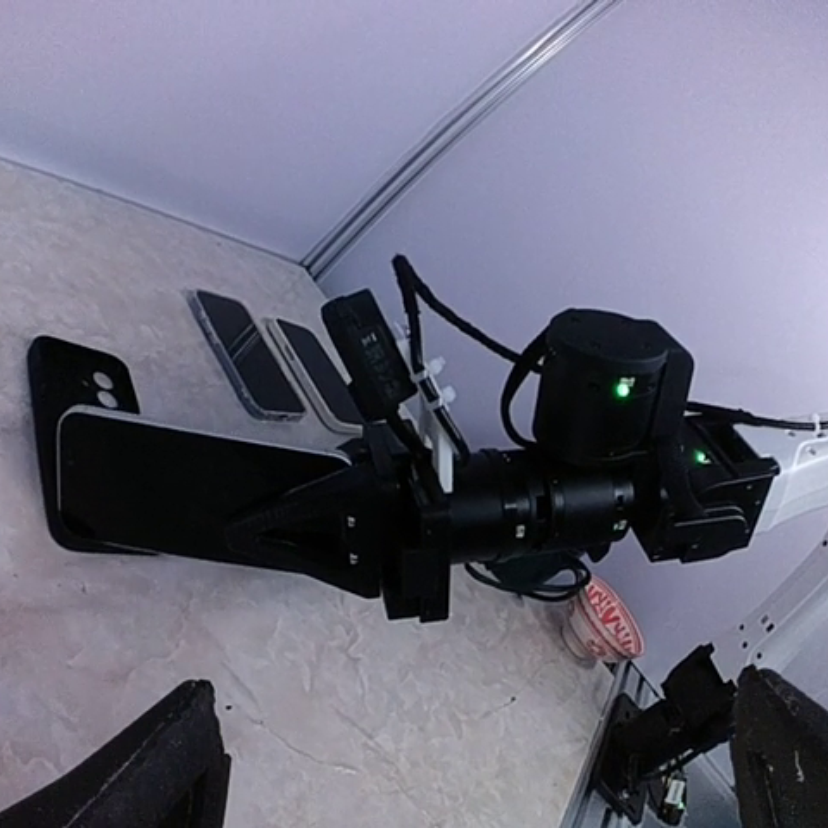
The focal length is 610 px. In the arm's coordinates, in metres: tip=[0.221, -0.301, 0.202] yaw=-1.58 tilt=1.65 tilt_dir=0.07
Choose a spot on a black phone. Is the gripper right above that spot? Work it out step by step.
Black phone: at (144, 487)
Going straight down, the gripper lands: below the picture
Gap right in the picture ≈ -0.078 m
Gap up in the picture ≈ 0.159 m
Picture right, in the arm's axes = (cos(yaw), sin(yaw)) = (cos(-1.58), sin(-1.58)) = (-0.009, -1.000)
Picture up, in the arm's axes = (-sin(yaw), cos(yaw)) = (1.000, -0.009)
Move = gap right × picture right + gap up × picture up = -0.078 × (-0.009, -1.000) + 0.159 × (1.000, -0.009) = (0.160, 0.077) m
Target = tip + move = (0.221, -0.301) + (0.160, 0.077) = (0.381, -0.224) m
Distance to move = √(0.160² + 0.077²) = 0.178 m
Lined up (within 0.02 m)? 0.178 ≥ 0.02, so no
